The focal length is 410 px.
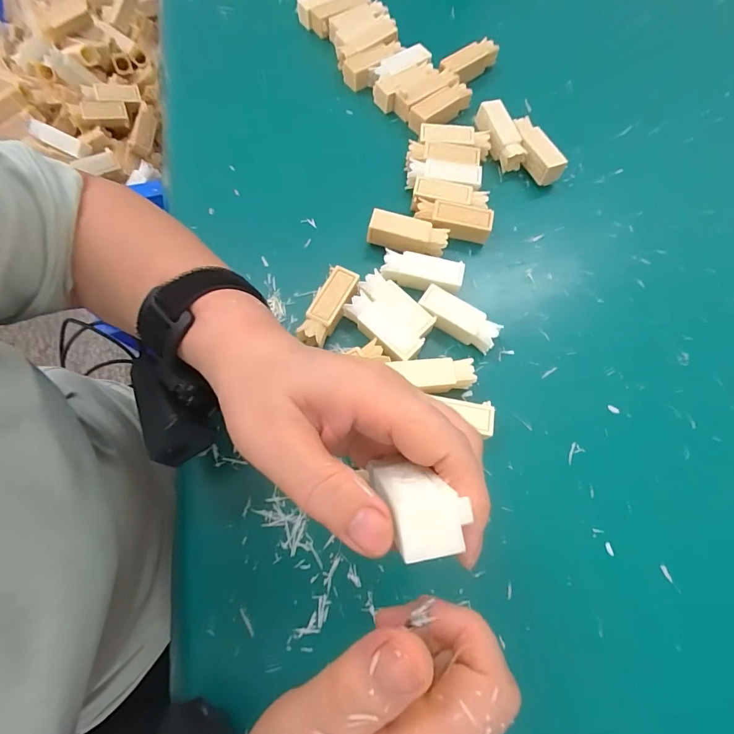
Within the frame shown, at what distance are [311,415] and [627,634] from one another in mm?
247

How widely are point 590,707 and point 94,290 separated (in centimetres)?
38.4

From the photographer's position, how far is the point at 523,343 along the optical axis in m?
0.309

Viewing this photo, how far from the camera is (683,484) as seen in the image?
27.5 cm

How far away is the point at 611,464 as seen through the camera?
27.9 cm

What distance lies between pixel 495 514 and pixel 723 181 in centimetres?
37.2

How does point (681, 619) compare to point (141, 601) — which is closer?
point (681, 619)

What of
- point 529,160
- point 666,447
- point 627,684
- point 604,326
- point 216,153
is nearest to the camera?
point 627,684

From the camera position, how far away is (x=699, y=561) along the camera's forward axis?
0.261m

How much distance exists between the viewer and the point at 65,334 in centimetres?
52.8

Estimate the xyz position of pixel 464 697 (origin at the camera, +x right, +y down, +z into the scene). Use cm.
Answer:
(3.0, 10.2, 12.6)

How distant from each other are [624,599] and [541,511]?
0.068 m

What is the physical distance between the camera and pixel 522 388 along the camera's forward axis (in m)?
0.296

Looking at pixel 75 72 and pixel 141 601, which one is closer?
pixel 141 601

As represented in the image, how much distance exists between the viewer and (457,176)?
0.336 m

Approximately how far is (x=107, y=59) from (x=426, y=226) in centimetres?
49.1

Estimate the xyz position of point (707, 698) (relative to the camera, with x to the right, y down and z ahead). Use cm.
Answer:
(19.9, 19.4, 24.0)

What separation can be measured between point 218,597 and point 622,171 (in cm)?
46.6

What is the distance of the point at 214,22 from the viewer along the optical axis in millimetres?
602

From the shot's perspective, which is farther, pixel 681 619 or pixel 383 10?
pixel 383 10

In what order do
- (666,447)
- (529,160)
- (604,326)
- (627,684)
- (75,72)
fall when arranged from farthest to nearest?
1. (75,72)
2. (529,160)
3. (604,326)
4. (666,447)
5. (627,684)

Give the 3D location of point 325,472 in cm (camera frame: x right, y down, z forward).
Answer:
(-1.4, 3.5, 13.8)

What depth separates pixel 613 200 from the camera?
0.358m
